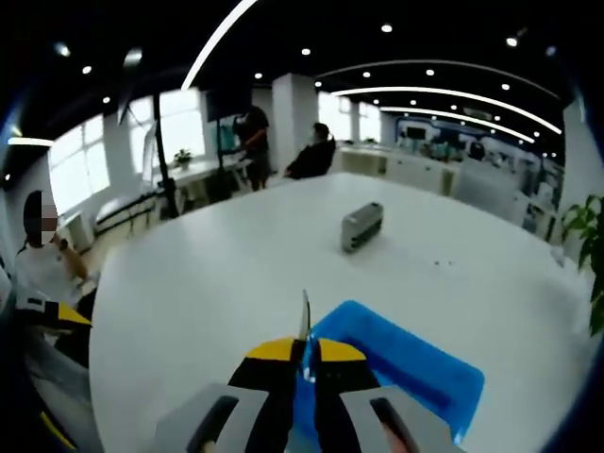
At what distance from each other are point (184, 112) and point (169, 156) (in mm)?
924

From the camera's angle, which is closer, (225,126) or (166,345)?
(166,345)

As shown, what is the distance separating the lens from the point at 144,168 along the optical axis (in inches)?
22.87

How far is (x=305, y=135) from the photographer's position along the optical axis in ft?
10.873

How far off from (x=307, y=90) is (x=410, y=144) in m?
2.729

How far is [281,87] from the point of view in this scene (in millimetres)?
2803

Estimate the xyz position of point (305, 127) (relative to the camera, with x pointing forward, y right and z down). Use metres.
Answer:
(3.241, 0.012, -2.039)

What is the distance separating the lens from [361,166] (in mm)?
3024

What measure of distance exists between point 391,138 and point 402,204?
234.37 inches

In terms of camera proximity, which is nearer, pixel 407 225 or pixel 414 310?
pixel 414 310

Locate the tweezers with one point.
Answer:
(304, 326)

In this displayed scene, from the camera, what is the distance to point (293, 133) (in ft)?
10.341

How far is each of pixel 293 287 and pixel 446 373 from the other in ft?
0.760

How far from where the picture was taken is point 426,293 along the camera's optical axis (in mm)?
254

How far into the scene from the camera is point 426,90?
8.588 feet

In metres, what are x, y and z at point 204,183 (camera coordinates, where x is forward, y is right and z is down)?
(2.549, -1.447, -0.810)

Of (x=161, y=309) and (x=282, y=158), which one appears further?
(x=282, y=158)

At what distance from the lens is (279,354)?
81 mm
